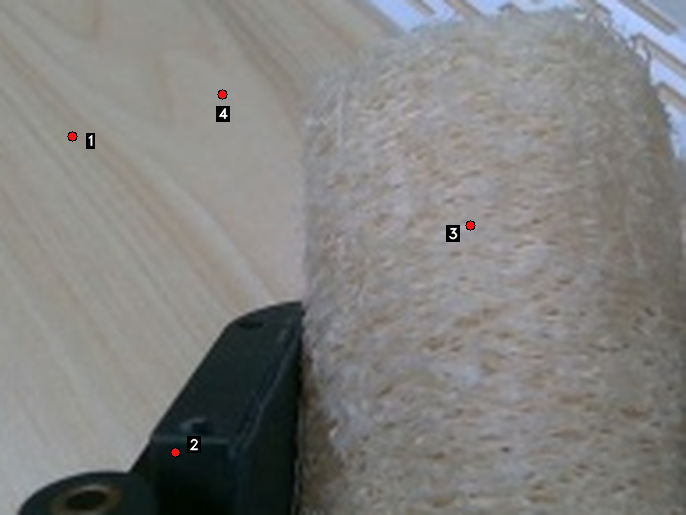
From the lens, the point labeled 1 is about 208 millimetres away.
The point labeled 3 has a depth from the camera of 76 millimetres.
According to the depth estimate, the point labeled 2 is 67 millimetres from the camera.
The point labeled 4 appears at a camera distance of 211 millimetres.
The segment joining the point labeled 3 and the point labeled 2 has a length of 35 millimetres.
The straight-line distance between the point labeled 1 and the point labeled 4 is 40 millimetres.
